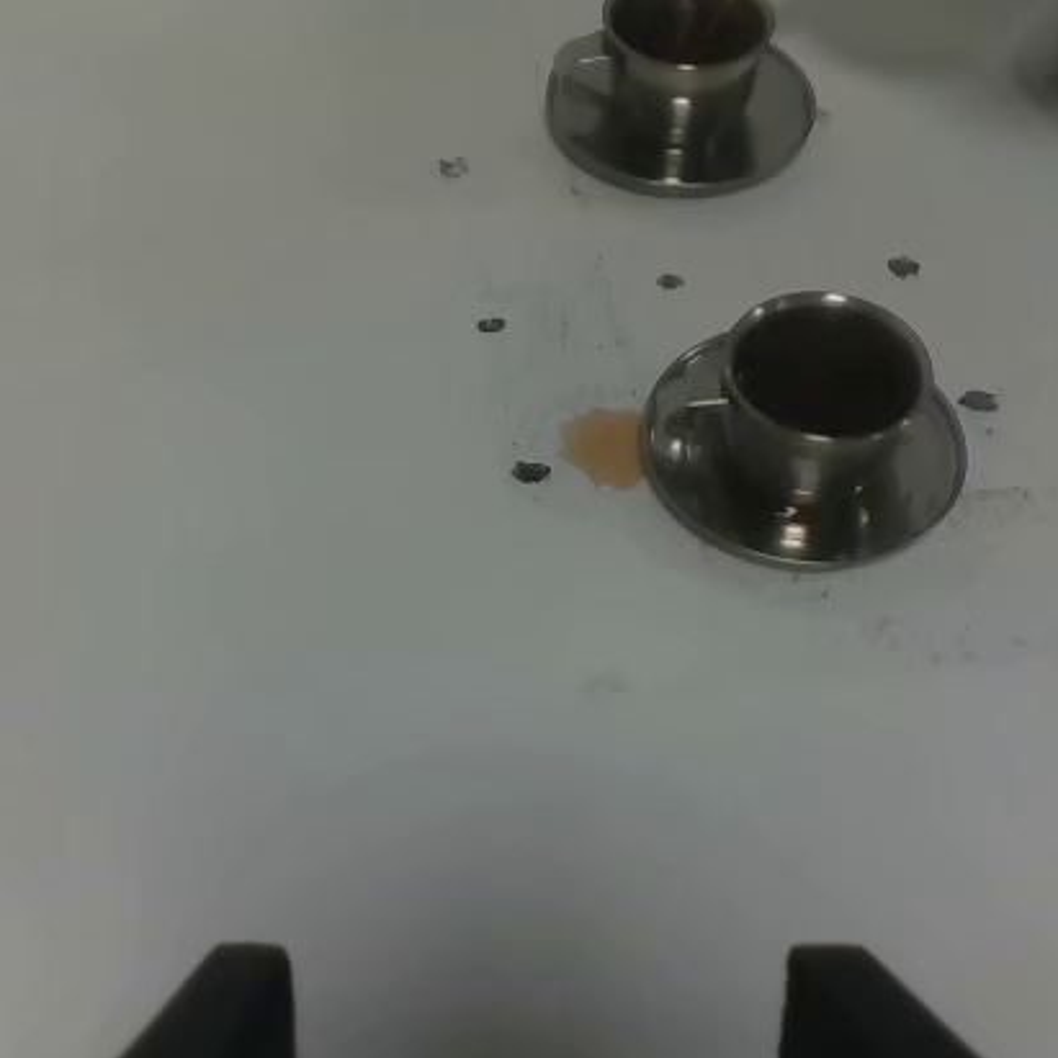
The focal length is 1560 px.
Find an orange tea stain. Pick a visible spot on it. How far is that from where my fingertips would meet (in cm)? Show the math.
Where the fingertips would meet: pixel (548, 1000), depth ~ 12.4 cm
Orange tea stain: pixel (606, 449), depth ~ 46.1 cm
Ahead = object depth - fingertip depth = 46.1 - 12.4 = 33.7 cm
Right of the fingertips ~ 2.6 cm
Down from the fingertips ~ -8.1 cm
Distance = sqrt(ahead**2 + right**2 + down**2) = sqrt(33.7**2 + 2.6**2 + (-8.1)**2) = 34.8 cm
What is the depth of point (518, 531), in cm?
44.2
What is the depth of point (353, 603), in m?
0.425
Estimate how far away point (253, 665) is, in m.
0.412
